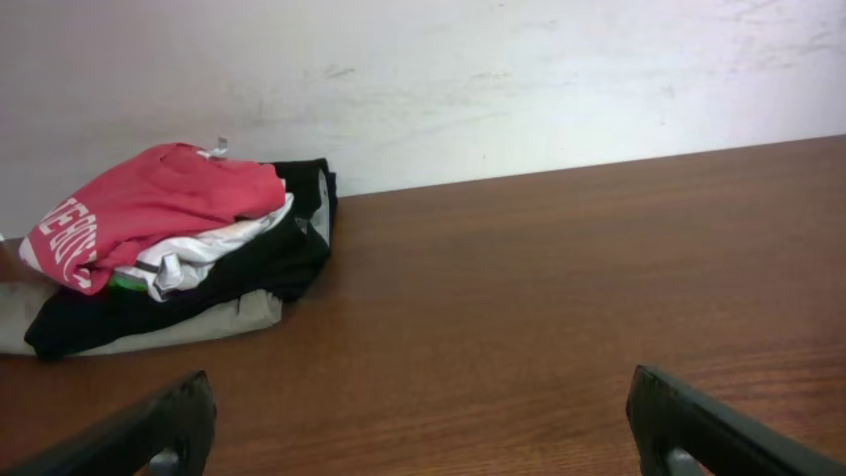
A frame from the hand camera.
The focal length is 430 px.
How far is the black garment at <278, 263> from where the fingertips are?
About 33.3 centimetres
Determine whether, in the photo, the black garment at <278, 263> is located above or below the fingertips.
Above
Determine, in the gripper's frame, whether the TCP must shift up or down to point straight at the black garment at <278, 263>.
Down
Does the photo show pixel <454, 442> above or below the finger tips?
Below
